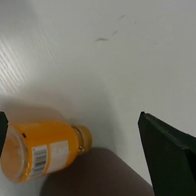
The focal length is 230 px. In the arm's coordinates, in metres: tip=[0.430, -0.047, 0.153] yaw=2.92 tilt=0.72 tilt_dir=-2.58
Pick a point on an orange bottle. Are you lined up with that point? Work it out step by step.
Orange bottle: at (42, 153)
Spot straight below the gripper: (9, 65)
Error right in the image: about 0.005 m
Error up in the image: about -0.081 m
Image right, in the arm's axes = (cos(yaw), sin(yaw)) = (cos(2.92), sin(2.92)) = (-0.976, 0.220)
Image up, in the arm's axes = (-sin(yaw), cos(yaw)) = (-0.220, -0.976)
Move = error right * image right + error up * image up = 0.005 * (-0.976, 0.220) + (-0.081) * (-0.220, -0.976) = (0.013, 0.080) m
Goal = tip + move = (0.430, -0.047) + (0.013, 0.080) = (0.443, 0.033) m
Length of the move = sqrt(0.013^2 + 0.080^2) = 0.081 m
Lined up (within 0.02 m)? 0.081 >= 0.02, so no
